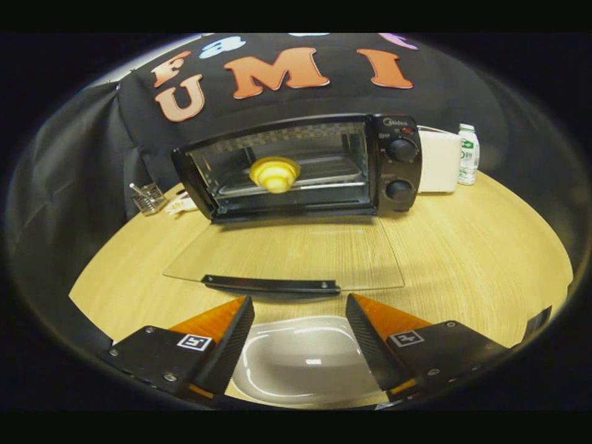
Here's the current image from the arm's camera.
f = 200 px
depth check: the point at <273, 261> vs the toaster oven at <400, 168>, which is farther point at <273, 261>
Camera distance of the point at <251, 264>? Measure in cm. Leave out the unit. 26.8
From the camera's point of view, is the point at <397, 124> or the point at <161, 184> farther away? point at <161, 184>
